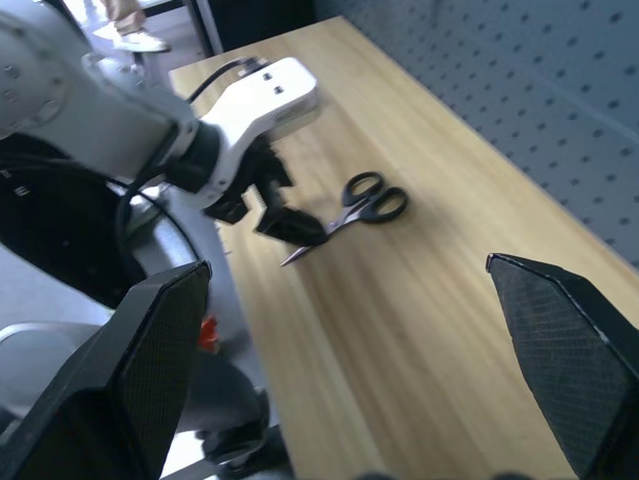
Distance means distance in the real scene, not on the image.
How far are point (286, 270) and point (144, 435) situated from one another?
29.2cm

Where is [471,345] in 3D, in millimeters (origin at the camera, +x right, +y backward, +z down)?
(109, -293, 76)

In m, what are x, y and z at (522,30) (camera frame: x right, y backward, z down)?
(0.156, -0.310, -0.161)

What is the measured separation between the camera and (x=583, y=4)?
259 millimetres

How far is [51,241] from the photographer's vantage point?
2.774 ft

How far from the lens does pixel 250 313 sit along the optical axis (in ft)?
1.112

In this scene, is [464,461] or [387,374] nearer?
[464,461]

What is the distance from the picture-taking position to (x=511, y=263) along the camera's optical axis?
0.096 m

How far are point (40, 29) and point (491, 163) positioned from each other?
0.361m

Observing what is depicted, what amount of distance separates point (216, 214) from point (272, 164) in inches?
2.12

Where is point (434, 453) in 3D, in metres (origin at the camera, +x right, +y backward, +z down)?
(0.072, -0.257, 0.135)

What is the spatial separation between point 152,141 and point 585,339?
230mm

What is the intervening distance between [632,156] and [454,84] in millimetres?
195

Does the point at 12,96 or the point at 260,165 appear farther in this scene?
the point at 260,165

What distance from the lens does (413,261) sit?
34.4 cm

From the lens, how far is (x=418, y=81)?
1.583 ft

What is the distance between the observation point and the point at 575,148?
308 mm

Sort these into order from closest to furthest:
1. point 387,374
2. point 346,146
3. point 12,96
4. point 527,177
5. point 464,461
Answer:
point 12,96, point 464,461, point 387,374, point 527,177, point 346,146

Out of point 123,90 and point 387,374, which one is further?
point 387,374

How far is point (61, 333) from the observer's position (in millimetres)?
331

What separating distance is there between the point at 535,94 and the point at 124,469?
362 mm

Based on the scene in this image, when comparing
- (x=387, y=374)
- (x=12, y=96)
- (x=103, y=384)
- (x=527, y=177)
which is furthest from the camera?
(x=527, y=177)

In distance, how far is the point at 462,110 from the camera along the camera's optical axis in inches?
16.62
